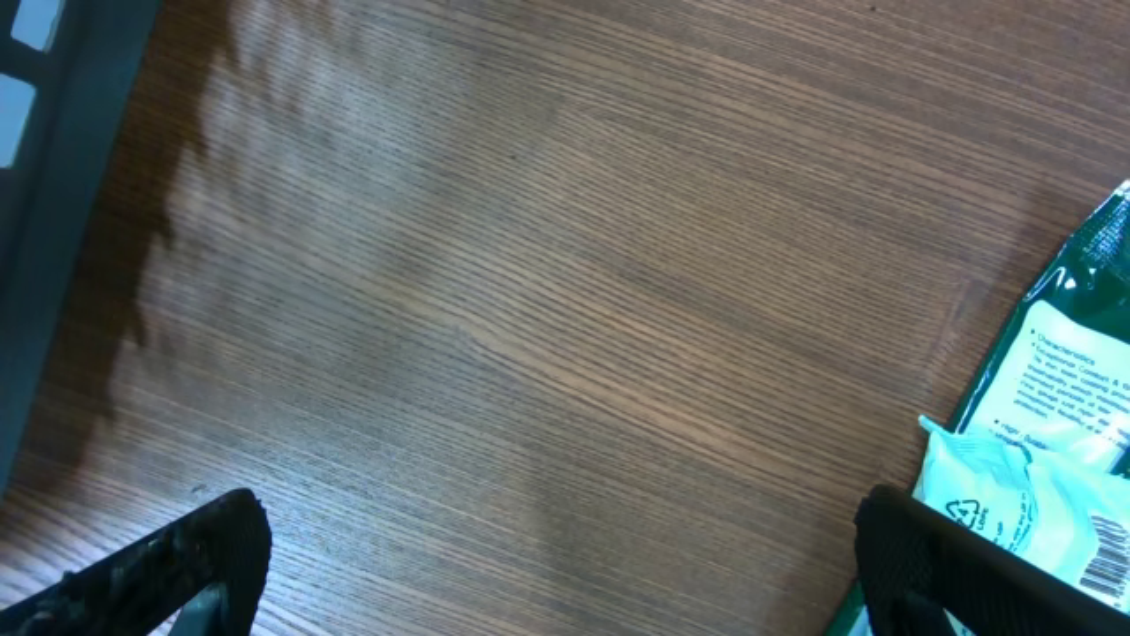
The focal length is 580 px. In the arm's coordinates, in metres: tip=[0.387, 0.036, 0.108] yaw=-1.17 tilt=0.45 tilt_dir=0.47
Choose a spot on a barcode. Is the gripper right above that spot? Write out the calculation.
Barcode: at (1100, 571)
Spot straight below the gripper: (575, 408)
Gap right in the image ~ 0.181 m
Gap up in the image ~ -0.052 m
Image right, in the arm's axes = (cos(yaw), sin(yaw)) = (cos(-1.17), sin(-1.17)) = (0.390, -0.921)
Image up, in the arm's axes = (-sin(yaw), cos(yaw)) = (0.921, 0.390)
Move = gap right * image right + gap up * image up = 0.181 * (0.390, -0.921) + (-0.052) * (0.921, 0.390) = (0.023, -0.187) m
Target = tip + move = (0.387, 0.036) + (0.023, -0.187) = (0.410, -0.151) m
Distance to move = sqrt(0.023**2 + (-0.187)**2) = 0.188 m
Lined up (within 0.02 m)? 0.188 >= 0.02, so no
